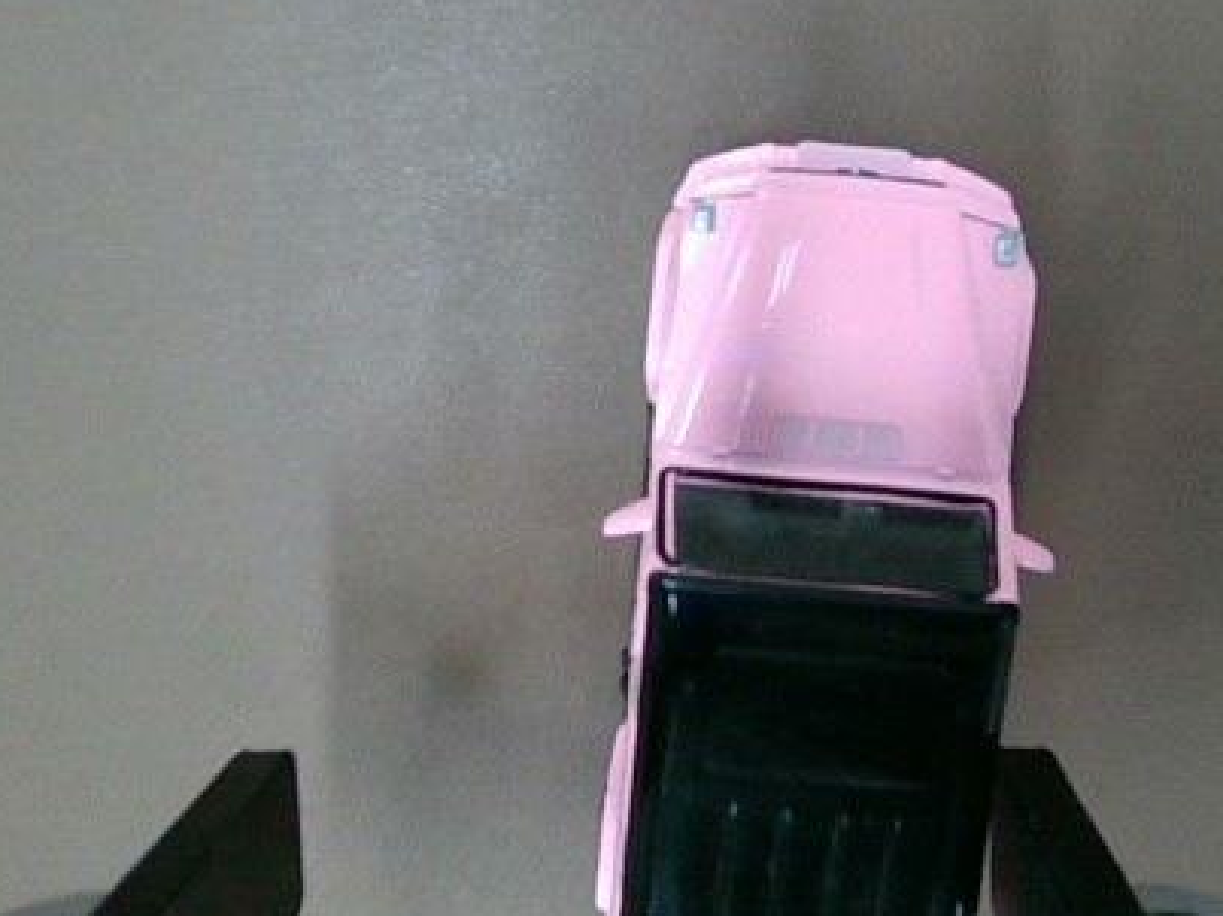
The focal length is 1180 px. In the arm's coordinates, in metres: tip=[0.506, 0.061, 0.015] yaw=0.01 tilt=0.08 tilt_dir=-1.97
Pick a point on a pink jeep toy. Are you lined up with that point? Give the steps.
Pink jeep toy: at (817, 614)
Where the gripper would land: (648, 770)
Error right in the picture ≈ 0.022 m
Error up in the picture ≈ 0.035 m
Picture right, in the arm's axes = (cos(yaw), sin(yaw)) = (cos(0.01), sin(0.01)) = (1.000, 0.010)
Picture up, in the arm's axes = (-sin(yaw), cos(yaw)) = (-0.010, 1.000)
Move = error right × picture right + error up × picture up = 0.022 × (1.000, 0.010) + 0.035 × (-0.010, 1.000) = (0.022, 0.035) m
New position = tip + move = (0.506, 0.061) + (0.022, 0.035) = (0.528, 0.096) m
Distance to move = √(0.022² + 0.035²) = 0.041 m
Lined up (within 0.02 m)? 0.041 ≥ 0.02, so no
